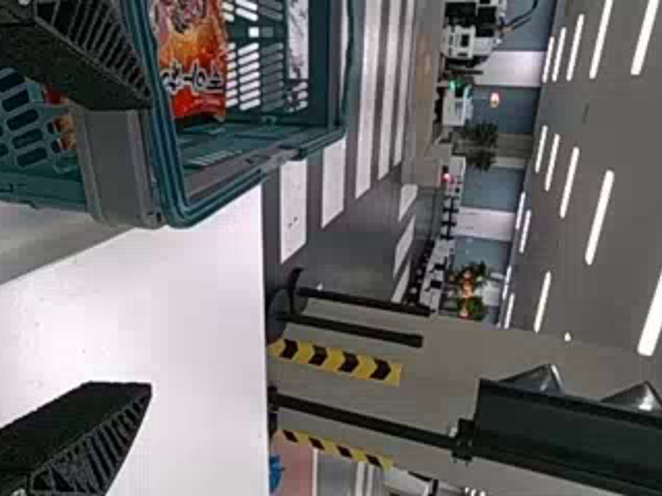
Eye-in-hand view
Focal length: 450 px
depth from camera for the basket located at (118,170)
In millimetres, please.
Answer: Approximately 198 millimetres
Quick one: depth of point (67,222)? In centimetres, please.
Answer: Approximately 34.3 centimetres
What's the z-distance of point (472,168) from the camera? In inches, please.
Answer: Approximately 570.7 inches
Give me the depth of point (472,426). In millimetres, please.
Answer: Approximately 1719 millimetres
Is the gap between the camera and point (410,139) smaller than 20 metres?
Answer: Yes
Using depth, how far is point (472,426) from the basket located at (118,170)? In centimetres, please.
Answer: Approximately 179.9 centimetres
